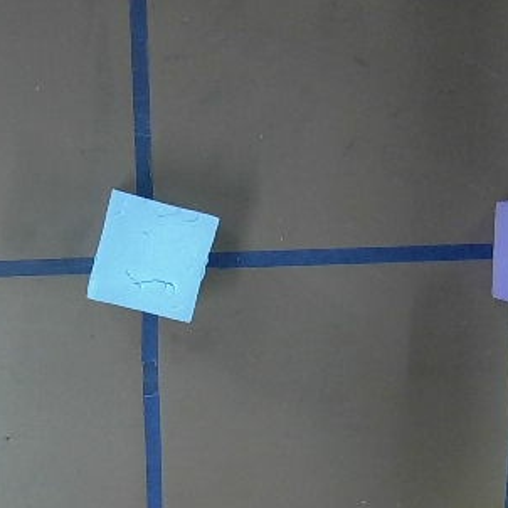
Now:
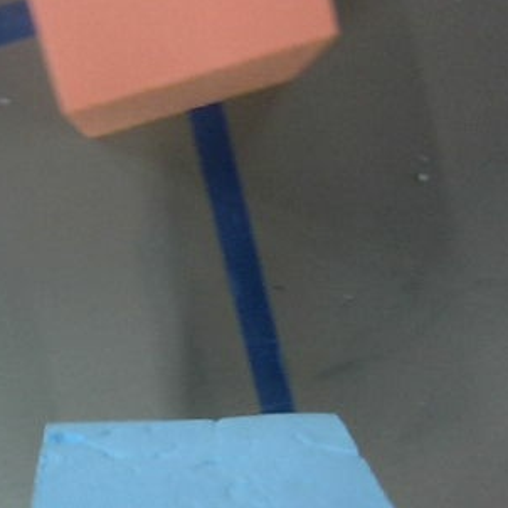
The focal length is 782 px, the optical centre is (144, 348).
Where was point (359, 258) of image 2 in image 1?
[196, 6]
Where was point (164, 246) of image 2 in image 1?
out of view
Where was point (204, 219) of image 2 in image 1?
out of view
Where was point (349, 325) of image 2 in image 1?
[185, 40]
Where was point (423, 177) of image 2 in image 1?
out of view
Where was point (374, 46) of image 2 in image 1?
out of view
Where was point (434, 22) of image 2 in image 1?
out of view
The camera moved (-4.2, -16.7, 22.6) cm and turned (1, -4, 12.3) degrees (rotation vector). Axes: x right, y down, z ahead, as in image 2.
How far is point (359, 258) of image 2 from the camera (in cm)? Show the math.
Match in image 1: (196, 6)
Lens distortion: small
With the camera's turn undone = (196, 6) rotated by (-1, 4, -12.3) degrees = (178, 12)
Disparity in y = 12 − 258 = -246 px
Pixels from centre = 12 − 348 = -336 px
Depth = (focal length × move down − pixels from centre × move ahead) ÷ disparity = (782 × (-16.7) − (-336) × 22.6) ÷ (-246) = (-13059.4 − (-7593.6)) ÷ (-246) = -5465.8 ÷ (-246) = 22.2 cm
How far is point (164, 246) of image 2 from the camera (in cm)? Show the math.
Match in image 1: out of view, so can't triangulate
Depth ≈ 22.3 cm
